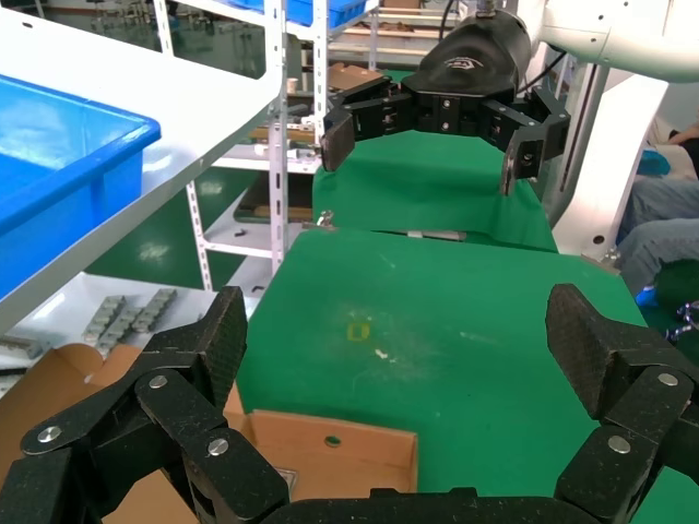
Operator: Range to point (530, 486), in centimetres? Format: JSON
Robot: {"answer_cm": 49.6}
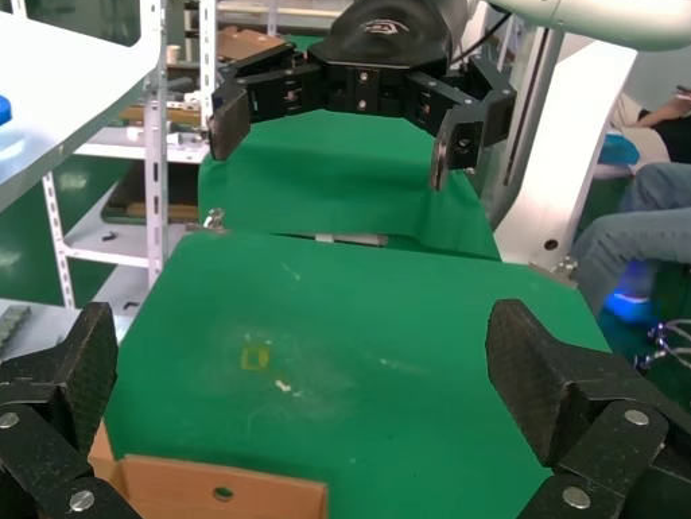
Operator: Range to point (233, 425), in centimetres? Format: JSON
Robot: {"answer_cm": 58.9}
